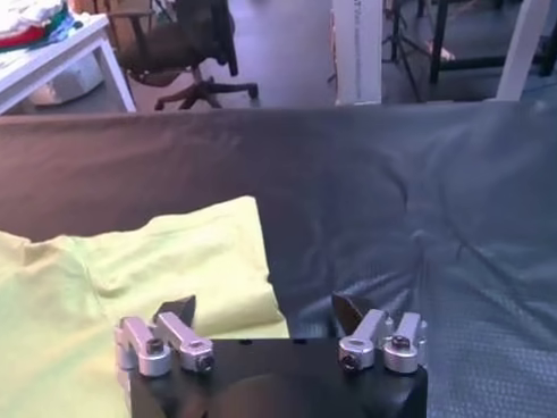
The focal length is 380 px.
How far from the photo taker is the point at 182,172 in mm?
373

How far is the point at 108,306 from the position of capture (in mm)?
262

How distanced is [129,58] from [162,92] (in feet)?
2.234

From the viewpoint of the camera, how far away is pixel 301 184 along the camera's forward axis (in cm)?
33.3

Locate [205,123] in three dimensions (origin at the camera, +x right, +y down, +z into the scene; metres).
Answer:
(-0.086, -0.101, 0.437)

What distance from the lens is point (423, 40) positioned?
2367 mm

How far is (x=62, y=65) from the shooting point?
893mm

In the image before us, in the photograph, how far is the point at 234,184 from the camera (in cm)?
34.7

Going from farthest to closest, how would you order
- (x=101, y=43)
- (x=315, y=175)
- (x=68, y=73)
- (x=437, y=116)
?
1. (x=68, y=73)
2. (x=101, y=43)
3. (x=437, y=116)
4. (x=315, y=175)

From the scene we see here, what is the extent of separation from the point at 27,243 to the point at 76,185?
87mm

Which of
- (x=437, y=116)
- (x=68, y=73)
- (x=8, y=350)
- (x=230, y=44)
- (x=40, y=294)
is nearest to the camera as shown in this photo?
(x=8, y=350)

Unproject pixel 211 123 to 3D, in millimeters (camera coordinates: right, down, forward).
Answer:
(-79, -100, 435)

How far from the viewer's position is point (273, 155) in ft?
1.217

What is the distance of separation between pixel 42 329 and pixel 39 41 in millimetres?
877

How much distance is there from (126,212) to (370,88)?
868 mm

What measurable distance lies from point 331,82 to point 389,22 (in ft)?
3.144

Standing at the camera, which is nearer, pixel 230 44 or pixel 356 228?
pixel 356 228

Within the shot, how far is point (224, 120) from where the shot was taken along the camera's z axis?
43.4 cm

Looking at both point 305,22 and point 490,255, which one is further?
point 305,22

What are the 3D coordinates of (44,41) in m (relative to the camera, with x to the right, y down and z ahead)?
(-0.566, -0.405, 0.860)

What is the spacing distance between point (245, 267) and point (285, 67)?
8.070ft

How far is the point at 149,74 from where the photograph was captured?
1.784m

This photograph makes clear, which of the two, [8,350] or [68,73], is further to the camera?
[68,73]
